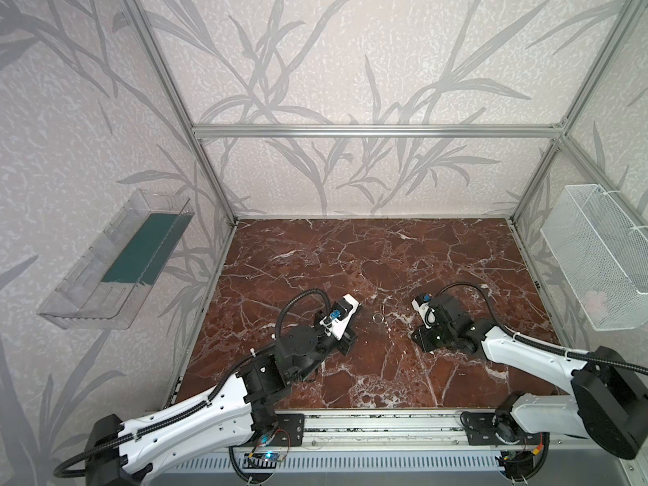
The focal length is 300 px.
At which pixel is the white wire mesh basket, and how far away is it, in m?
(627, 291), 0.620 m
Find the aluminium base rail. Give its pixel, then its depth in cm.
(326, 431), 76.7 cm
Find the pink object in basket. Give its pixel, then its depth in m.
(593, 298), 0.752 m
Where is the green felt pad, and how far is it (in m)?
(150, 249), 0.655 m
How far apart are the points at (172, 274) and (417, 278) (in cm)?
78.6
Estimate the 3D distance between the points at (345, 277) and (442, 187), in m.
0.52
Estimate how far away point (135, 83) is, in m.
0.75
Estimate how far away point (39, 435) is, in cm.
53.0
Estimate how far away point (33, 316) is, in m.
0.52
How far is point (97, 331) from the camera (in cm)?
64.9
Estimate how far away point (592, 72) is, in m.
0.83
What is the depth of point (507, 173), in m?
1.13
